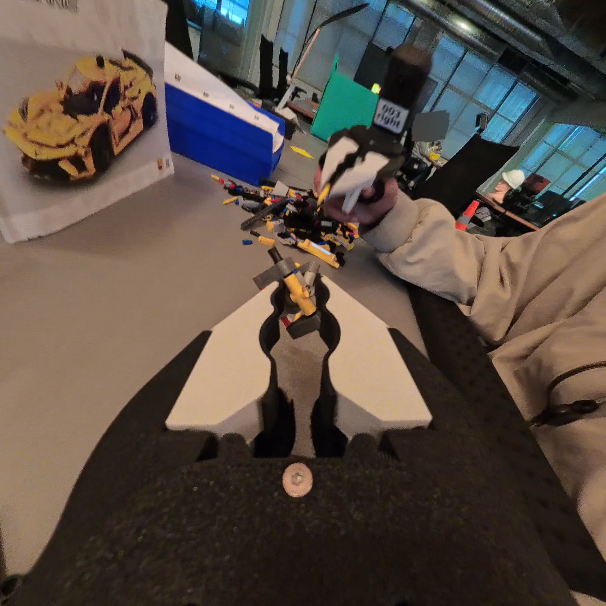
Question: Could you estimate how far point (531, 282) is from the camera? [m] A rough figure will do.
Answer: The depth is 0.40 m.

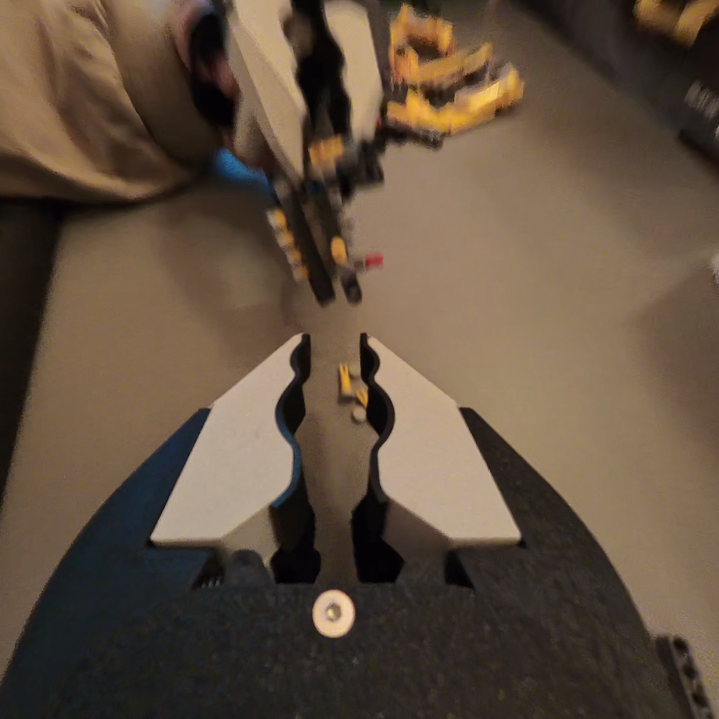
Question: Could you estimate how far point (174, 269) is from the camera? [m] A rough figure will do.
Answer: The depth is 0.24 m.

